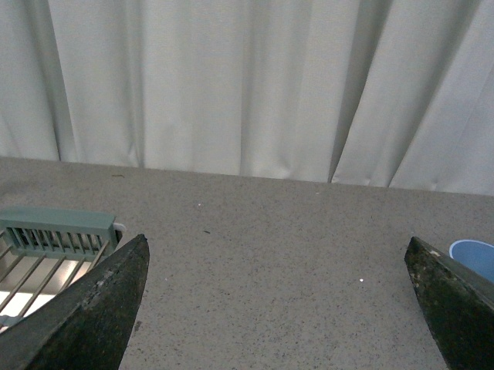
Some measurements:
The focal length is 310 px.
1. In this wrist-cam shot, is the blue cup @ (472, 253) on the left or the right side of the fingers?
With the gripper as reference, the blue cup @ (472, 253) sits to the right.
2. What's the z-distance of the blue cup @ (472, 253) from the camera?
The blue cup @ (472, 253) is at a depth of 39.0 centimeters.
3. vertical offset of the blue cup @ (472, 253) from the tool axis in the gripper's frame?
The up/down offset of the blue cup @ (472, 253) from the tool axis, in the gripper's frame, is 20.0 centimeters down.
